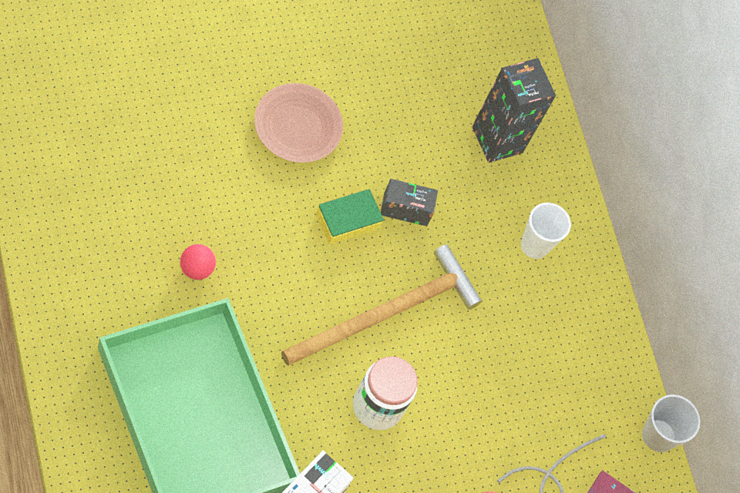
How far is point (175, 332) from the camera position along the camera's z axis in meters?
2.989

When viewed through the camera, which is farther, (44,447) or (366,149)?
(366,149)

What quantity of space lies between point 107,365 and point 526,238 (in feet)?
2.346

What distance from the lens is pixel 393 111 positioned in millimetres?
3234

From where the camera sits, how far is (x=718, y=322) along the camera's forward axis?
3223 mm

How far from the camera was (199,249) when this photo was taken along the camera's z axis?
2.997 metres

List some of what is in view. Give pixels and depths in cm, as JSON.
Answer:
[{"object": "box", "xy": [408, 202], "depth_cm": 310.6}, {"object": "ball", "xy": [197, 262], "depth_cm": 299.0}]

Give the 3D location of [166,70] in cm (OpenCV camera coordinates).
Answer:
(-33.8, -29.2, 318.2)

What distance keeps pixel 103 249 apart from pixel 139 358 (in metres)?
0.193

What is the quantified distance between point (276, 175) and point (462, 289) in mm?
359

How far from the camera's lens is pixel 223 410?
295.1 cm

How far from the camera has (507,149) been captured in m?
3.201

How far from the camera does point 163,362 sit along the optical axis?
2965 mm

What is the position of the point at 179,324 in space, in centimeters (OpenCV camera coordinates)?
(-29.6, 12.2, 298.9)

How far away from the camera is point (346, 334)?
119.05 inches

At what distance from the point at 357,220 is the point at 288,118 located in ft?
0.739

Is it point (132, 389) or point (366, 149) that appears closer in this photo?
point (132, 389)

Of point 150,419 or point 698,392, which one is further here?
point 698,392
